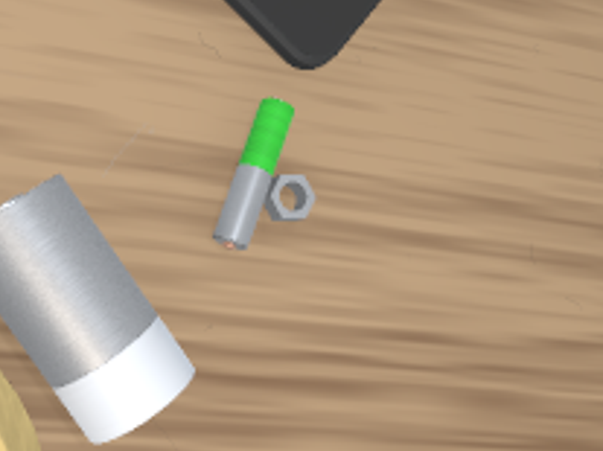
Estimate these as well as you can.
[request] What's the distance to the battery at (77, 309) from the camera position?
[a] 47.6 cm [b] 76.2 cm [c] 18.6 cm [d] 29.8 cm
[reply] c
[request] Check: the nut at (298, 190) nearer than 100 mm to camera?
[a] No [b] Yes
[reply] a
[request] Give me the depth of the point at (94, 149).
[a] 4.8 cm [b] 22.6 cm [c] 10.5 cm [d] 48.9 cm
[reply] b
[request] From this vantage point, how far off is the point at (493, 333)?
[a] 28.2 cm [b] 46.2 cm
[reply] a
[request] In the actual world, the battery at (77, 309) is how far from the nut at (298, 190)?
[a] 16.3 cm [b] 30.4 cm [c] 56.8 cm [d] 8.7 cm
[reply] d
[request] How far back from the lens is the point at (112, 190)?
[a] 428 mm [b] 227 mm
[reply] b
